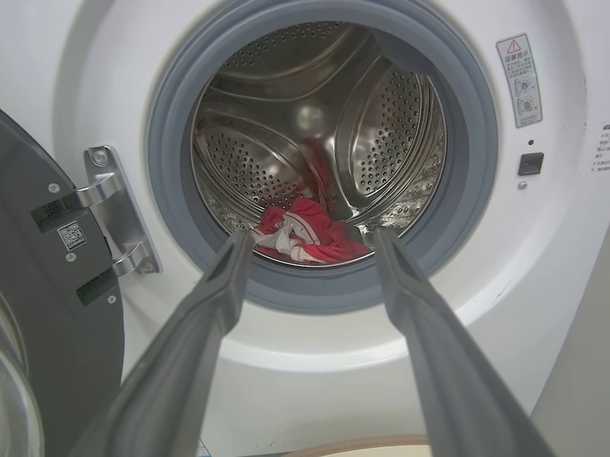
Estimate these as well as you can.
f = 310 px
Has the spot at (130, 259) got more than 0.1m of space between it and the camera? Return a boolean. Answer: True
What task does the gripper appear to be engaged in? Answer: Loading or unloading laundry
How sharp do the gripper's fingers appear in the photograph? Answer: The gripper's fingers appear blurred and out of focus.
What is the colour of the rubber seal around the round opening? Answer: Grey
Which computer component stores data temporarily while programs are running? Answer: Random-access memory (RAM)
